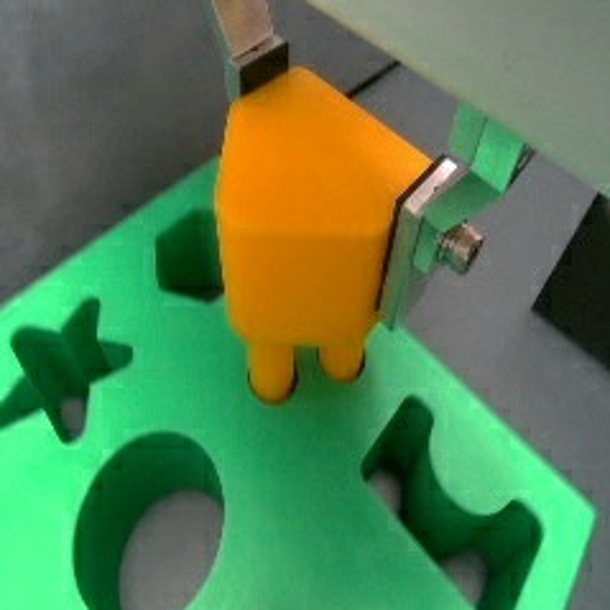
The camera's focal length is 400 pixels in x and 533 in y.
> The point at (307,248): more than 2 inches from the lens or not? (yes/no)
yes
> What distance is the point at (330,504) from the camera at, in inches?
5.9 inches or so.
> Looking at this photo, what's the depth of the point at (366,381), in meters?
0.175 meters or so.
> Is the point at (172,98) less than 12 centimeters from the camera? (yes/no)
no
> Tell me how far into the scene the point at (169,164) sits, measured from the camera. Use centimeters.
About 28.1 centimeters.
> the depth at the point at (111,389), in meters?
Its depth is about 0.167 meters.
